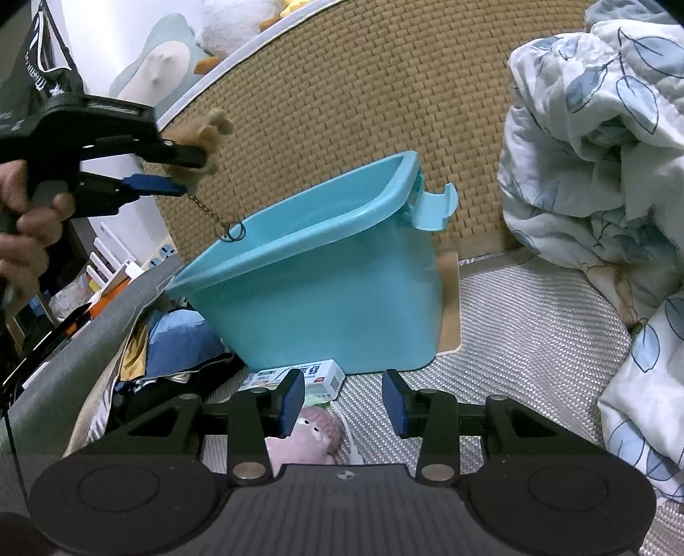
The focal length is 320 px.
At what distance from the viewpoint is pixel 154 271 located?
0.558m

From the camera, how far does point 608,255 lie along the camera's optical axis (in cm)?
19.1

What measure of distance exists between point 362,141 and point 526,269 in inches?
10.65

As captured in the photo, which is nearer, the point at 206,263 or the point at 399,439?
the point at 399,439

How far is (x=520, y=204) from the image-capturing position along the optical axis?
0.913 ft

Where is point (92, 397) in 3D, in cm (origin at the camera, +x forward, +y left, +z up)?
(35.7, 37.8, -14.2)

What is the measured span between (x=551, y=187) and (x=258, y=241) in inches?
14.03

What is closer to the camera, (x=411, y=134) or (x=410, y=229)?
(x=410, y=229)

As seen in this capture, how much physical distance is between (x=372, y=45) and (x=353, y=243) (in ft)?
1.091

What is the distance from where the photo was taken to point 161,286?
53.2 centimetres

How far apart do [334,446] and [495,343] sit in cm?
15.7

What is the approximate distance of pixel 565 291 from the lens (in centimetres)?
24.0

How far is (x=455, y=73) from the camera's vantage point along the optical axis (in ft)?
1.028

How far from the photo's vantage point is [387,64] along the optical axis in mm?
335

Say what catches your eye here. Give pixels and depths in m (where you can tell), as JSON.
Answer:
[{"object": "teal bin", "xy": [324, 299], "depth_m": 0.246}, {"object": "small box", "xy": [308, 378]}, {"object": "rumpled leaf-print quilt", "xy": [599, 149]}, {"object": "pink plush", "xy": [311, 432], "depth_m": 0.216}]

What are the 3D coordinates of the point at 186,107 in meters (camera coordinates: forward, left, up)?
(0.436, 0.276, 0.347)

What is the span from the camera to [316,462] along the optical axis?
0.680 ft

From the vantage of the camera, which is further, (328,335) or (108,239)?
(108,239)
